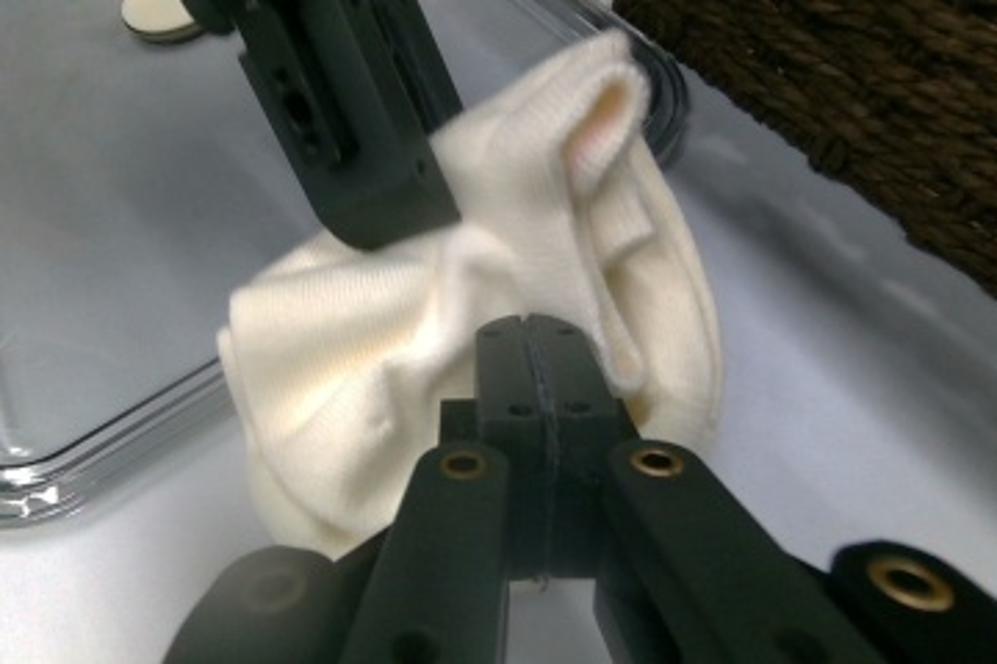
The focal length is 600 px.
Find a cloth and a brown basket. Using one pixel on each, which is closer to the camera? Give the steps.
Cloth: at (344, 338), depth ≈ 9.0 cm
Brown basket: at (904, 87), depth ≈ 11.6 cm
Comparison: 9.0 < 11.6
Closer to the camera: cloth
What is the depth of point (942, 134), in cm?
11.4
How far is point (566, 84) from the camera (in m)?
0.089
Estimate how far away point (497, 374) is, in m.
0.077
